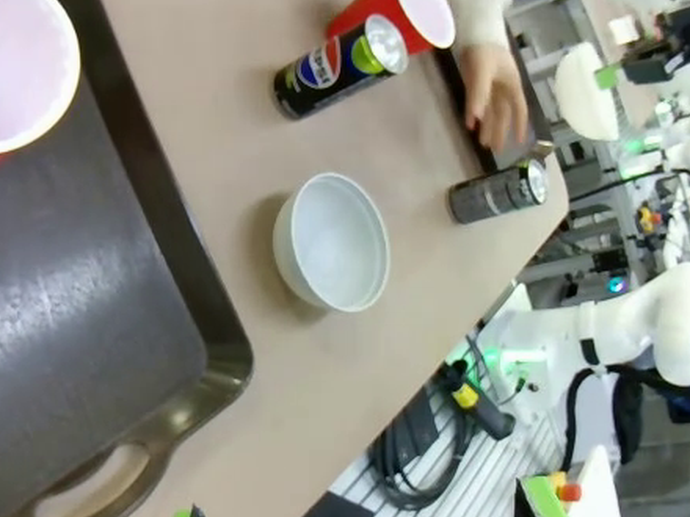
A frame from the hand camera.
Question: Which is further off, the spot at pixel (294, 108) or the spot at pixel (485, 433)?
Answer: The spot at pixel (485, 433).

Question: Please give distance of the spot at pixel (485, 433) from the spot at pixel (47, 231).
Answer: Around 79.2 centimetres.

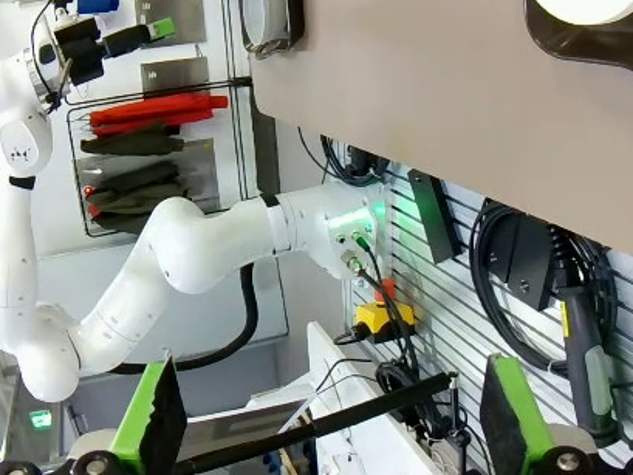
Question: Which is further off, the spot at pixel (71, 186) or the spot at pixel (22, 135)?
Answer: The spot at pixel (71, 186).

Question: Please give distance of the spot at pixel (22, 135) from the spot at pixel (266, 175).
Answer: Around 373.7 centimetres.

